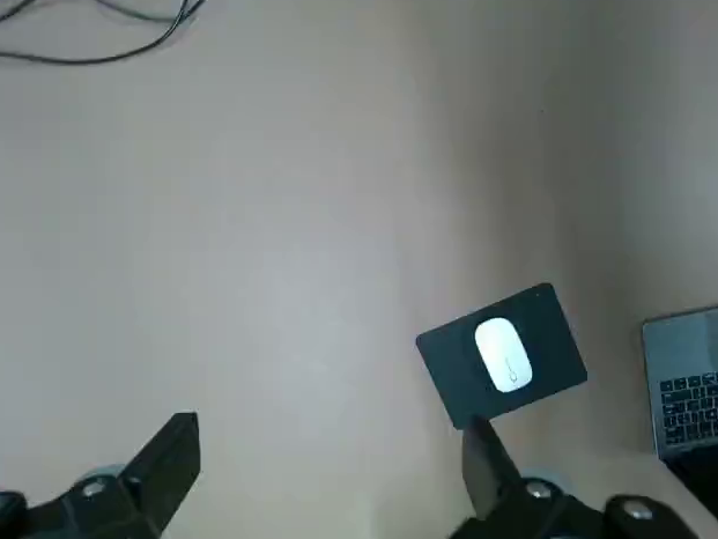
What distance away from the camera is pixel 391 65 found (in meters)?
0.59

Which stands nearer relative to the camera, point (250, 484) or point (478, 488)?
point (478, 488)

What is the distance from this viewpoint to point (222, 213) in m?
0.63

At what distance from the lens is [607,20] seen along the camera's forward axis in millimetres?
561

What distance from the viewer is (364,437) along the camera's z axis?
2.242 ft

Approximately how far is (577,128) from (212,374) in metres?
0.62

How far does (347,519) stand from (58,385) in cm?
50.5

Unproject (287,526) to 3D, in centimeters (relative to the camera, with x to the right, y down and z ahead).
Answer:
(-11.7, 41.9, 72.0)

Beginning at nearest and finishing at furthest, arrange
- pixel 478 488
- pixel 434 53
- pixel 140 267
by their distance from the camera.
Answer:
pixel 478 488 < pixel 434 53 < pixel 140 267

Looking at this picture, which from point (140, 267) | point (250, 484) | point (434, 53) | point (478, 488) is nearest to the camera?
point (478, 488)

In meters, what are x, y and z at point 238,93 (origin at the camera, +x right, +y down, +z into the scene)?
(-0.162, -0.237, 0.603)

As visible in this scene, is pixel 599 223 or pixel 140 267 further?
pixel 140 267

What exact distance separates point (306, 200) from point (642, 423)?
0.59 metres

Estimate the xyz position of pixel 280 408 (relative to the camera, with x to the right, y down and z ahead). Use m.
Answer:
(-0.121, 0.214, 0.683)

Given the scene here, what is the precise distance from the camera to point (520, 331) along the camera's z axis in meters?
0.64

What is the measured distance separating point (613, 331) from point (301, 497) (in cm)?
53.7

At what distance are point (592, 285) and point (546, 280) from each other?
64 millimetres

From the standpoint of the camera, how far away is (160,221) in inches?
25.25

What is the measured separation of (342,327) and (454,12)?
0.45 meters

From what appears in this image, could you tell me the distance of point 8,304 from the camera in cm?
67.7

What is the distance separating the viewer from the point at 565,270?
0.62m

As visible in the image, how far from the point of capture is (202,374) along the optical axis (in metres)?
0.68

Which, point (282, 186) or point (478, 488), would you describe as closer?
point (478, 488)
